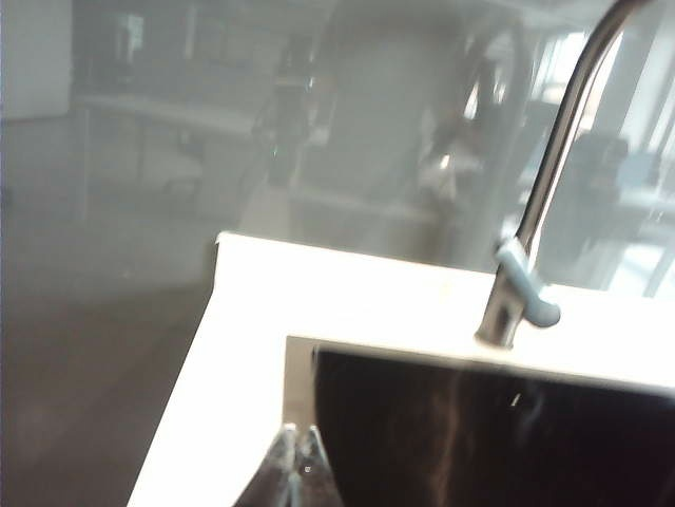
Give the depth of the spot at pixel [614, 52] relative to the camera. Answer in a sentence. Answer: The camera is separated from the spot at pixel [614, 52] by 55.2 cm.
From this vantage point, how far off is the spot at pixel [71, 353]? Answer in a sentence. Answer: From the viewpoint of this photo, the spot at pixel [71, 353] is 59.7 cm away.
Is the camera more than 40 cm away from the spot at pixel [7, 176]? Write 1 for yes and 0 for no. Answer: 1
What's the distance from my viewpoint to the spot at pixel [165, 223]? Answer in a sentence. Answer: The range from the camera to the spot at pixel [165, 223] is 55.9 cm.
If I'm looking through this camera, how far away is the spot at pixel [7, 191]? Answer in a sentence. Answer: The spot at pixel [7, 191] sits 52.8 cm from the camera.
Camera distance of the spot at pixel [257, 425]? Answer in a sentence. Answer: The estimated depth of the spot at pixel [257, 425] from the camera is 34.6 cm.
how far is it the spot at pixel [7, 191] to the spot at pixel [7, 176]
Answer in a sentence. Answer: The spot at pixel [7, 191] and the spot at pixel [7, 176] are 1.7 cm apart.
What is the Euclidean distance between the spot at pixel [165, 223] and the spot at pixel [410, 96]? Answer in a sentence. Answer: The spot at pixel [165, 223] and the spot at pixel [410, 96] are 31.8 cm apart.
